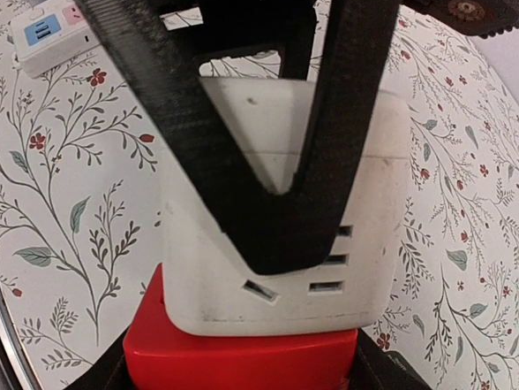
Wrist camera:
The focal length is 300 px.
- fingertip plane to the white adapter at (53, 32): 19 cm
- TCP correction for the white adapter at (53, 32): 17 cm left, then 12 cm up
